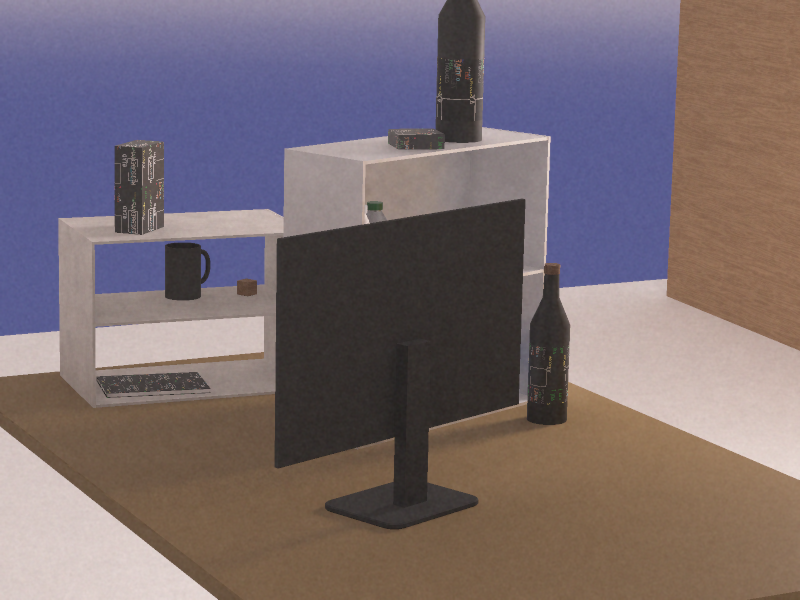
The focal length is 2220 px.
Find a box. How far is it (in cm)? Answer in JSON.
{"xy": [416, 139], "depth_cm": 403.8}
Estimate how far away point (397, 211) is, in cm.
426.1
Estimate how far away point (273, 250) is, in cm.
453.8
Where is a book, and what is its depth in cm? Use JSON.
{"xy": [152, 384], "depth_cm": 436.4}
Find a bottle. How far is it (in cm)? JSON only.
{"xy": [549, 355], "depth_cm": 415.6}
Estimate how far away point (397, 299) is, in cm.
356.4
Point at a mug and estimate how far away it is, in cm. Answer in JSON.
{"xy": [184, 270], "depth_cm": 441.9}
